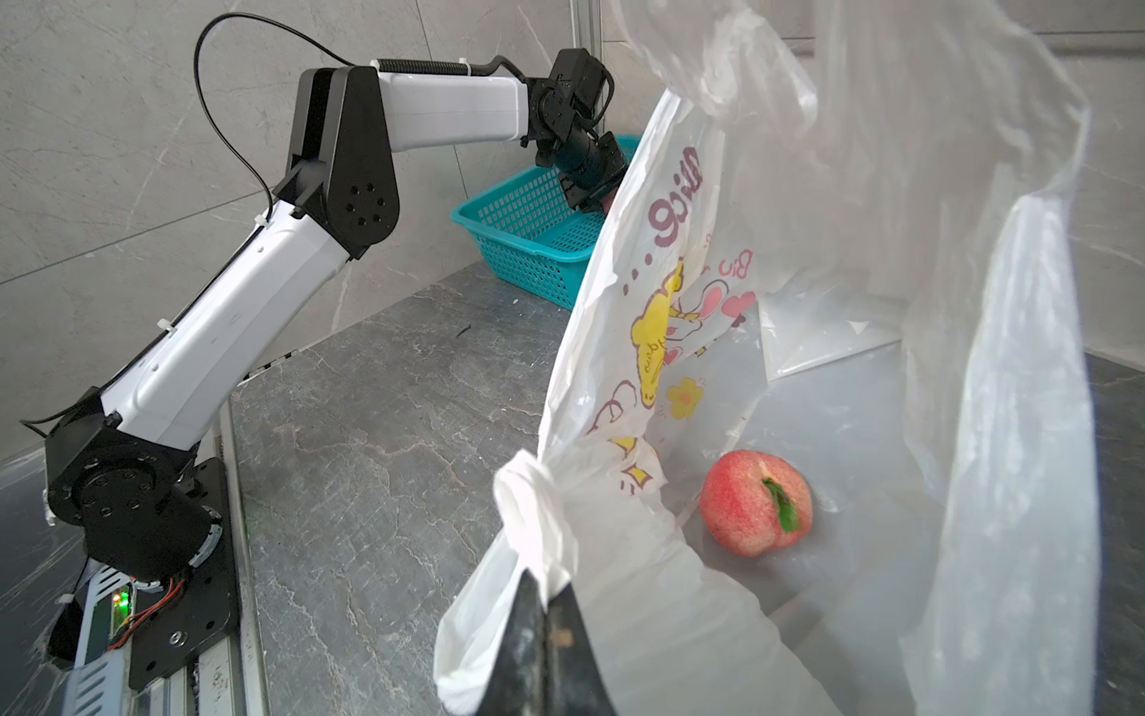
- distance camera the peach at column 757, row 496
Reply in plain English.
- About 25.2 cm from the camera.
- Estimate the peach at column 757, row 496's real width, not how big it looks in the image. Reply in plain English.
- It measures about 6.9 cm.
